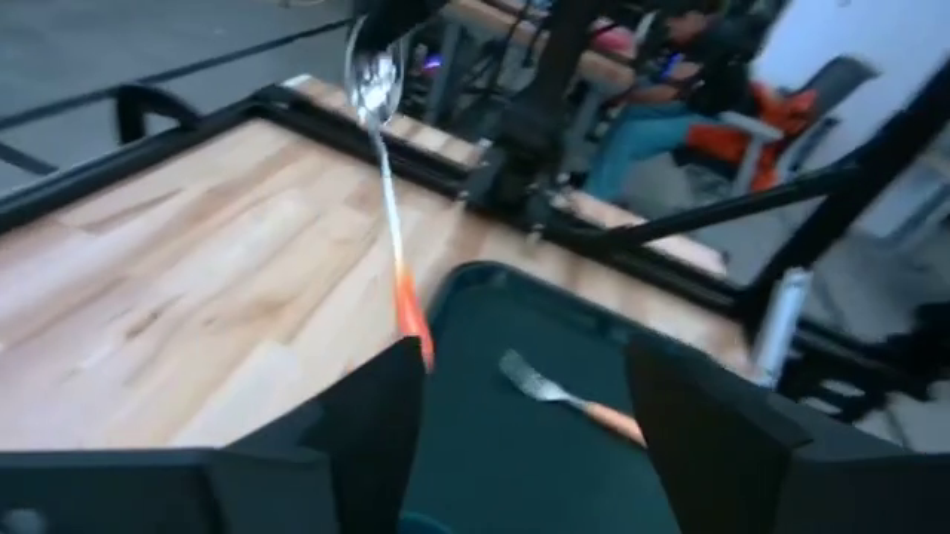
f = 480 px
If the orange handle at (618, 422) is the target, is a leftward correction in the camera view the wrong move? yes
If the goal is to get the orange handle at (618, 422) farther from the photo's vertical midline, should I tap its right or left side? left
